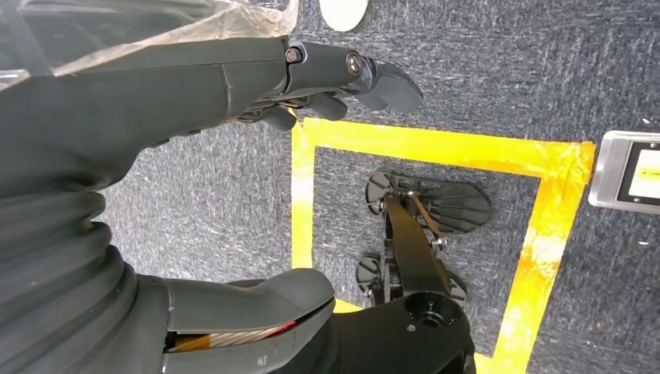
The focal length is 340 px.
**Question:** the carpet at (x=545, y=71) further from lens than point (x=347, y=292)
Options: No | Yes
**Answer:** No

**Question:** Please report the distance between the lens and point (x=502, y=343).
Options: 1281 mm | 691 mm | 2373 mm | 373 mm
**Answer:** 691 mm

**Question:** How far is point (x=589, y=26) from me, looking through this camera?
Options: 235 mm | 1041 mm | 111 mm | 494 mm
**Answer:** 494 mm

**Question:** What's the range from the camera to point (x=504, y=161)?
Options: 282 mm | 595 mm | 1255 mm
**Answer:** 595 mm

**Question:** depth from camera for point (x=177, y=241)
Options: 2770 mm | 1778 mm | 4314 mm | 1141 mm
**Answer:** 1141 mm

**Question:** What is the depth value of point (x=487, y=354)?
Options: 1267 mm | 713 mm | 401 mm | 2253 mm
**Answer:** 713 mm

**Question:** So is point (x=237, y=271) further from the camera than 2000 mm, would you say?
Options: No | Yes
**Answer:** No

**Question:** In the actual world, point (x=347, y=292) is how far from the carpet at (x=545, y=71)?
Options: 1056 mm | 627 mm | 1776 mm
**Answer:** 627 mm

